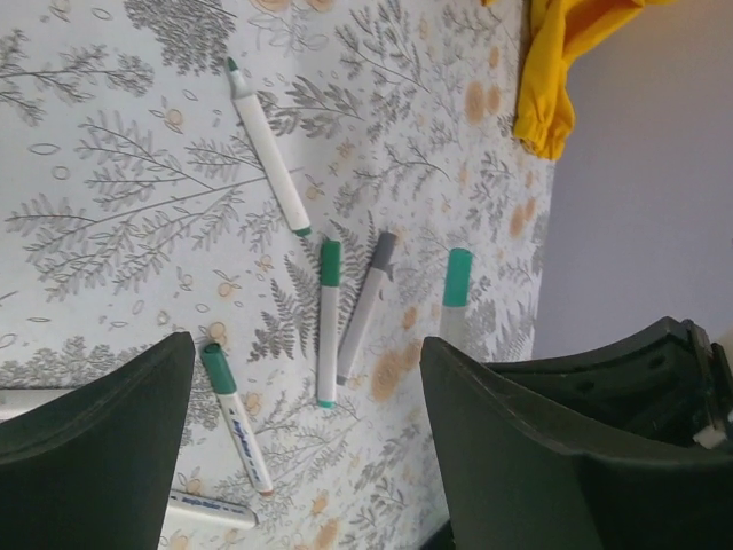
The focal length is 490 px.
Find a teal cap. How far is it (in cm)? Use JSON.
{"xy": [332, 245], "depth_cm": 33.7}
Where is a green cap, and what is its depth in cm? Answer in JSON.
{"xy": [214, 360], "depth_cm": 28.0}
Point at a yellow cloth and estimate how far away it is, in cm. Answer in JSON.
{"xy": [572, 23], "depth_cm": 49.5}
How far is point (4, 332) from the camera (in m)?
0.203
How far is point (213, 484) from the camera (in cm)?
30.6
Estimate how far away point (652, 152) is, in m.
0.621
